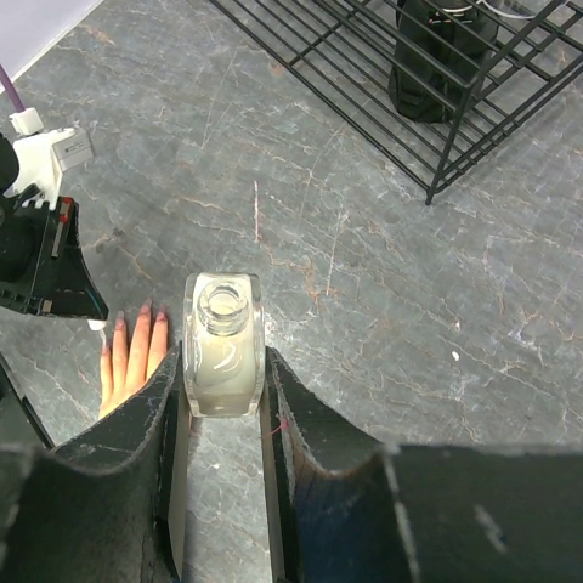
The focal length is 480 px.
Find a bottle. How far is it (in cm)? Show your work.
Location: (224, 346)
Edges: (223, 273), (223, 415)
Apparent span = 415 − 273 = 142 px
Actual span ≈ 3.9 cm
Distance from the camera = focal length × actual span / apparent span = 480 × 3.9 / 142 = 13.2 cm
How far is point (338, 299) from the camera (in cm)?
44.7
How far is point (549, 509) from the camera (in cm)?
3.2
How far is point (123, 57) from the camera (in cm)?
58.5
